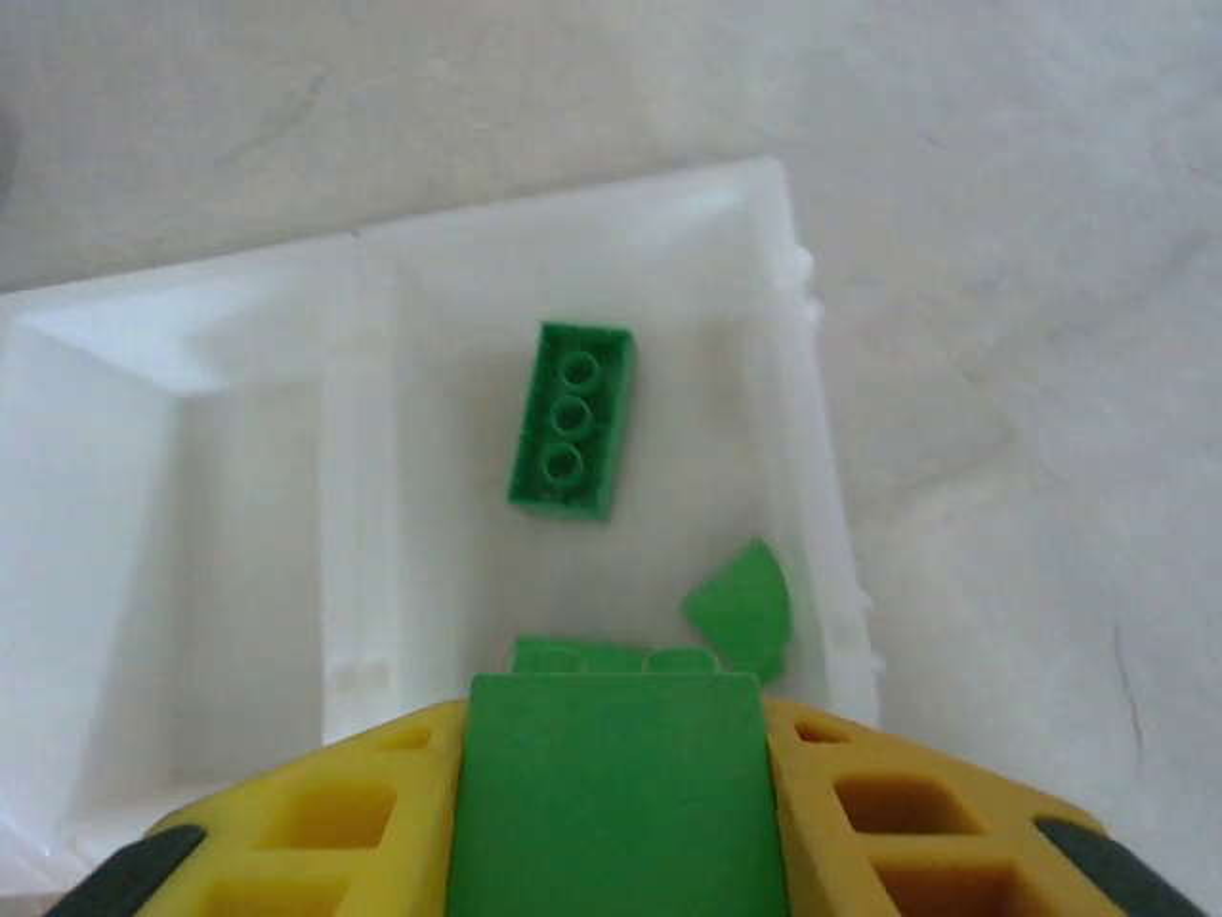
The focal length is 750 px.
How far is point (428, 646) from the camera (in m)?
0.198
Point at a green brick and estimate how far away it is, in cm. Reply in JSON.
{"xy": [569, 438], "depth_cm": 24.7}
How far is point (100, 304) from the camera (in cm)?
22.5
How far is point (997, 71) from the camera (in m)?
0.281
